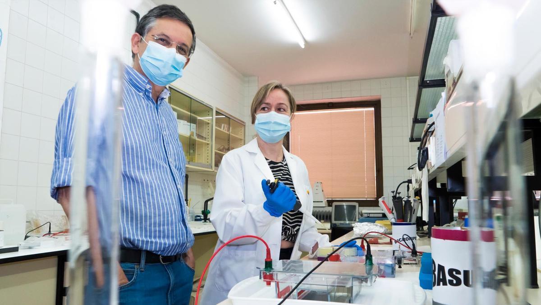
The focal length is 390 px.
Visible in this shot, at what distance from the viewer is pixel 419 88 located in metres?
2.05

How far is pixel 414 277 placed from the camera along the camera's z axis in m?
1.14

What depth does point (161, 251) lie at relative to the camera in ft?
3.50

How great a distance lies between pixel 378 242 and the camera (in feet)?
7.01

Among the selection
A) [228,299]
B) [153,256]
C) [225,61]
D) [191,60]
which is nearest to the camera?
[228,299]

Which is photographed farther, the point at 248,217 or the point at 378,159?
the point at 378,159

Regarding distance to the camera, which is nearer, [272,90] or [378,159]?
[272,90]

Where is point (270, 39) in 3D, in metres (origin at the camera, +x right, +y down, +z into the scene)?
(0.00, -1.19, 4.07)

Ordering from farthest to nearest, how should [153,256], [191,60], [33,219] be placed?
[191,60], [33,219], [153,256]

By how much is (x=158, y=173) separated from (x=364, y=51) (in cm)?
378

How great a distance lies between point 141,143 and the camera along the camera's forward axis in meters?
1.06

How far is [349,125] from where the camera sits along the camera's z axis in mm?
5594

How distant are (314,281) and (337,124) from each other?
5.01 m

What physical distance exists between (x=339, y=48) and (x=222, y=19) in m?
1.39

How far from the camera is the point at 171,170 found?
3.90 ft

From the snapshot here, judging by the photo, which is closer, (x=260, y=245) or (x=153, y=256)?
(x=153, y=256)

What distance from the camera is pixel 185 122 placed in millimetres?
3742

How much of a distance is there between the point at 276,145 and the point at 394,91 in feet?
12.7

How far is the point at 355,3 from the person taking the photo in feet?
11.2

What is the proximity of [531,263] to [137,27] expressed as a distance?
1234 millimetres

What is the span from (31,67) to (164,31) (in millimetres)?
1631

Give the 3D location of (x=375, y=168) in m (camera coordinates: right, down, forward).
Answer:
(1.45, 0.22, 5.35)

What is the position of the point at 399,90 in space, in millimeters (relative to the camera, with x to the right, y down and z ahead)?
(1727, -832, 5203)
